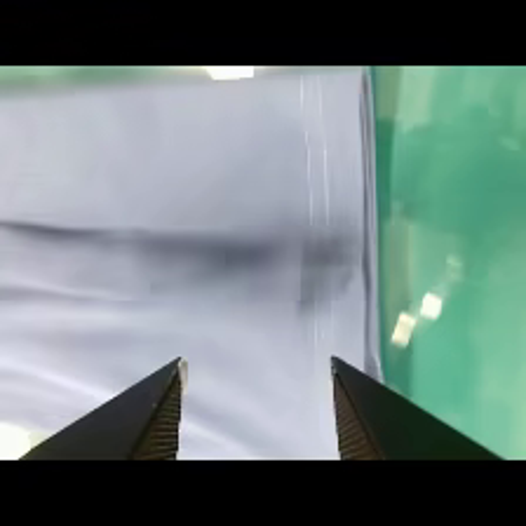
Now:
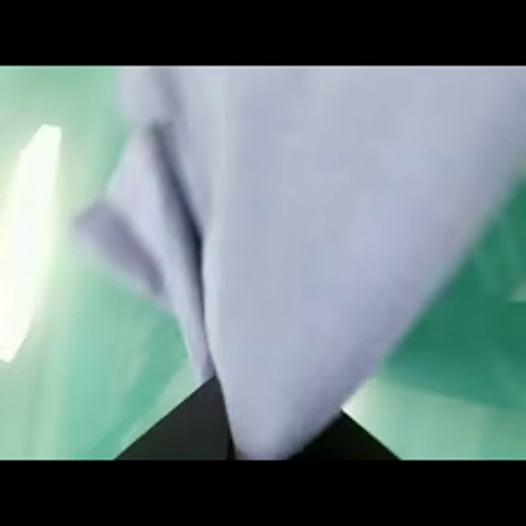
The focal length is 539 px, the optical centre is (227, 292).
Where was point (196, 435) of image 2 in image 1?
on the gripper
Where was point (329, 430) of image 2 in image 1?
on the gripper
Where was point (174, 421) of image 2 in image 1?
on the gripper
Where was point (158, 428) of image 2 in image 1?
on the gripper
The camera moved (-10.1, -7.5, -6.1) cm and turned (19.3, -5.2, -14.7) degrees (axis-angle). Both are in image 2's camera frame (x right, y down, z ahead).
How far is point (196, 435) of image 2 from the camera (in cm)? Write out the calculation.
Same point in image 1: it moves with the camera, so can't triangulate
Estimated depth: about 11.3 cm
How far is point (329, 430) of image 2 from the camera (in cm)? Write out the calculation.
Same point in image 1: it moves with the camera, so can't triangulate
Estimated depth: about 11.4 cm
